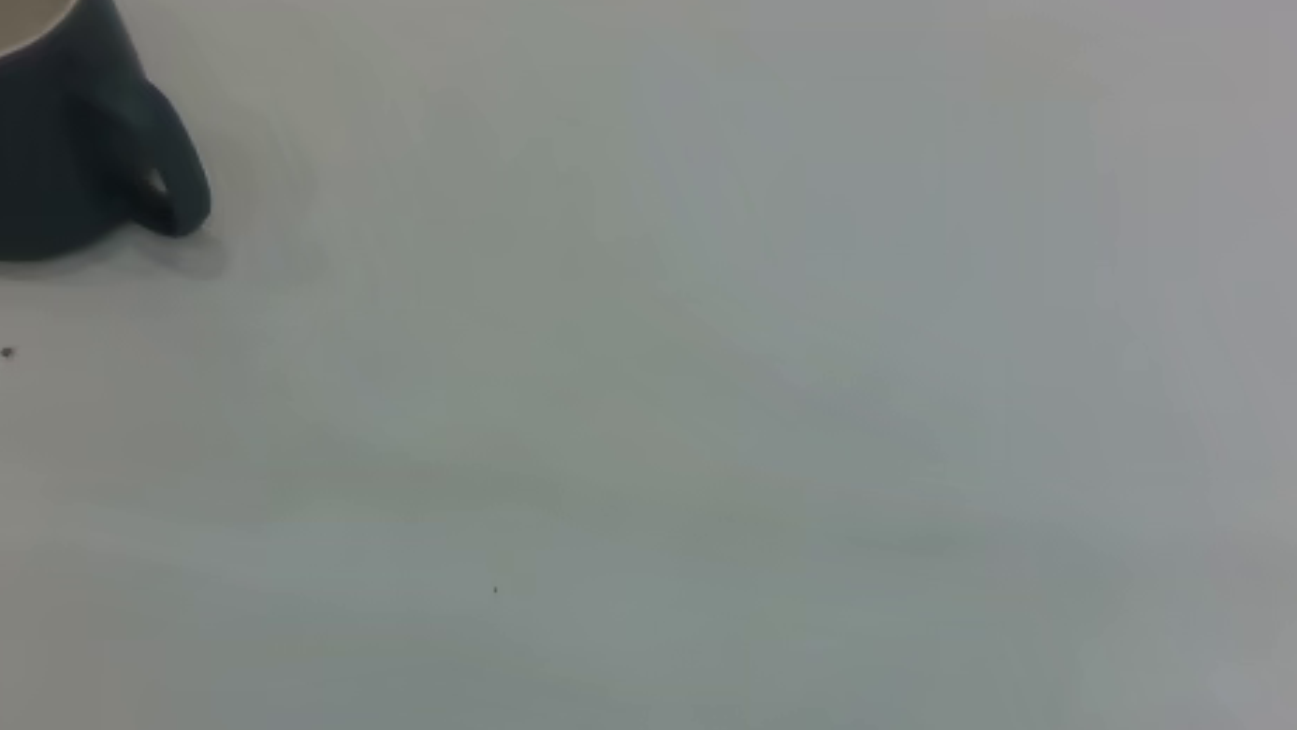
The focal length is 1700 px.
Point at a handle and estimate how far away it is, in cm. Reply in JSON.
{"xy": [161, 172], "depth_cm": 55.3}
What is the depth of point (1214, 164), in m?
0.615
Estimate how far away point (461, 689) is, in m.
0.511
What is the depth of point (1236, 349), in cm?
57.5
